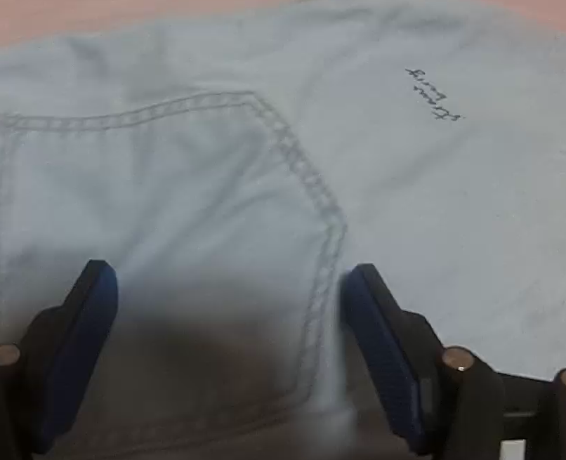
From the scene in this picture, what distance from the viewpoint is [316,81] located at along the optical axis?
151 mm

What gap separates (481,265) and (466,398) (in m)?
0.074

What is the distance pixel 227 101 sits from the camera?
0.134 meters

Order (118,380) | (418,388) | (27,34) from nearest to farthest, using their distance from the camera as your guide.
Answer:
(418,388) < (118,380) < (27,34)

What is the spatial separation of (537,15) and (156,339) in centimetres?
30.5

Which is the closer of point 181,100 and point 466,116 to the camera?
point 181,100

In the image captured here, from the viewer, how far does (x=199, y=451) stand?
9.3 centimetres

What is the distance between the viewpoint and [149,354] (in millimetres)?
100

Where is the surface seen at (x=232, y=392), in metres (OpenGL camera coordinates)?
(-0.011, -0.040, -0.100)

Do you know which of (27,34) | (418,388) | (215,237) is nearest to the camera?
(418,388)

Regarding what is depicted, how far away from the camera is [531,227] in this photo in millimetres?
143

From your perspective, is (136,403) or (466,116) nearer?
(136,403)

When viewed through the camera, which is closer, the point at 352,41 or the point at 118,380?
the point at 118,380

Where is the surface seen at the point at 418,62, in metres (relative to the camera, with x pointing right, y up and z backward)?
(0.060, 0.069, -0.169)

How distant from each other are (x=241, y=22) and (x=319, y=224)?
89 mm

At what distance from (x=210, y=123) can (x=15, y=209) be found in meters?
0.065

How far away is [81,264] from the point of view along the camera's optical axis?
107mm

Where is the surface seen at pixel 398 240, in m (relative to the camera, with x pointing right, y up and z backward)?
(0.036, -0.004, -0.132)

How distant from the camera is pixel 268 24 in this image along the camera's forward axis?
157 millimetres

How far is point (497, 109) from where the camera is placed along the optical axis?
6.56 inches

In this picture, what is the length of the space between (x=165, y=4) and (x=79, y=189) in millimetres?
110

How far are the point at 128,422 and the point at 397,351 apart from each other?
2.49 inches

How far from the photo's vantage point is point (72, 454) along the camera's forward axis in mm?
86
